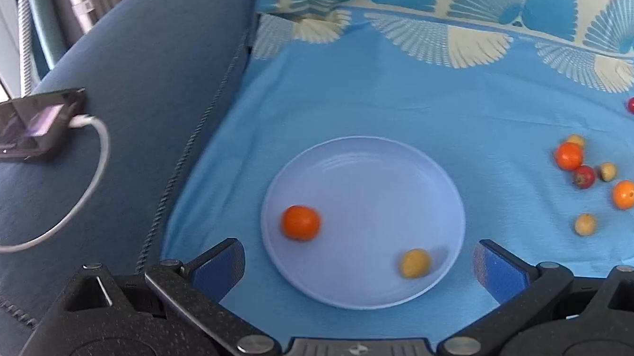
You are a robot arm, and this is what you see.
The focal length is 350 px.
To fit around the orange located at [301, 222], the fingers should spread 36 mm.
For the small yellow-brown fruit located at [585, 226] versus the blue sheet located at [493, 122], closer to the camera is the small yellow-brown fruit.
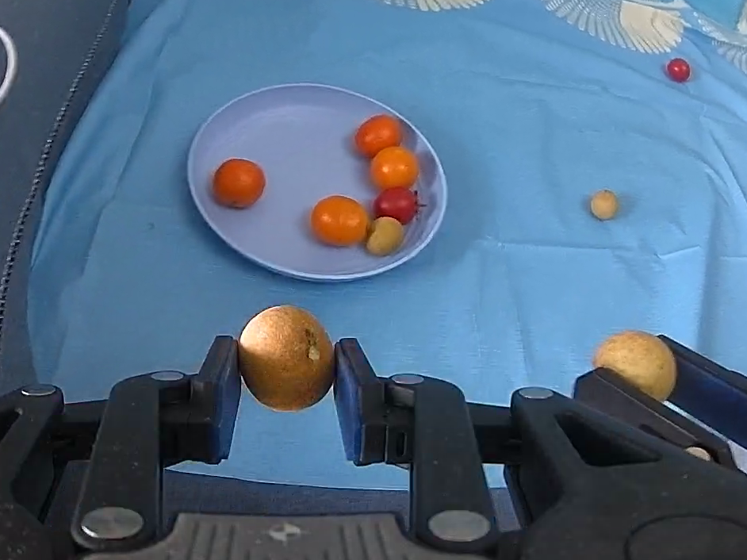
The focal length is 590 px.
To fit around the lilac plate, the fingers should spread 194 mm.
For the small yellow fruit located at [638, 357] versus the lilac plate, closer to the camera is the small yellow fruit.
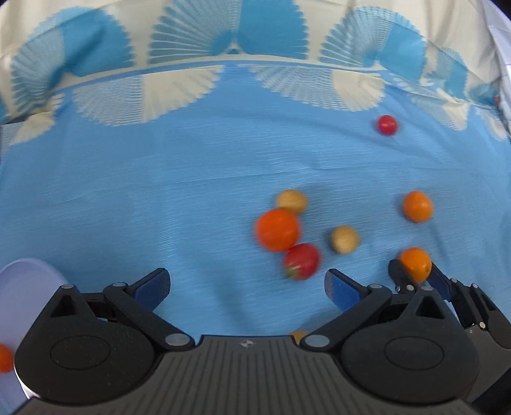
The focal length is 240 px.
To fit around the red tomato located at [302, 260], the fingers should spread 32 mm.
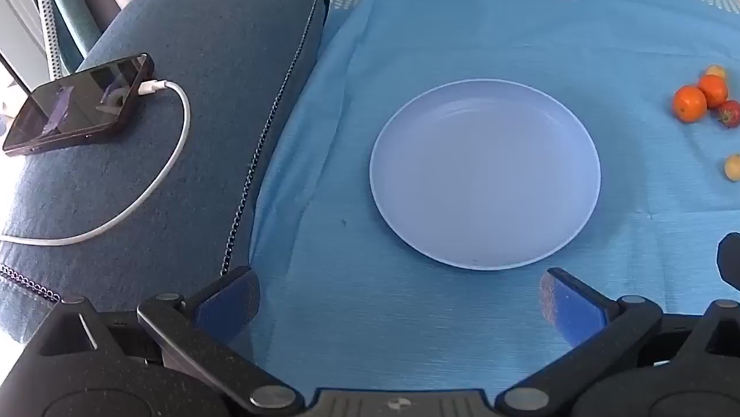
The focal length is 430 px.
To fit around the pale blue plate, the fingers should spread 193 mm.
